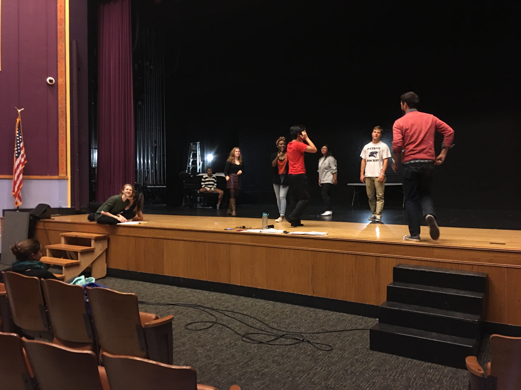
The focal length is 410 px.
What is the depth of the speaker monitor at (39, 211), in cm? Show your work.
Opposite edges: (30, 212), (51, 212)
Real size ≈ 33.3 cm
Apparent size = 51 - 30 = 21 px
Distance = focal length · real size / apparent size = 410 · 33.3 / 21 = 650.1 cm
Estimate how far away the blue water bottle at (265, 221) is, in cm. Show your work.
Opposite edges: (265, 212), (264, 229)
Real size ≈ 20.5 cm
Apparent size = √((265 - 264)² + (229 - 212)²) = 17 px
Distance = focal length · real size / apparent size = 410 · 20.5 / 17 = 494.4 cm
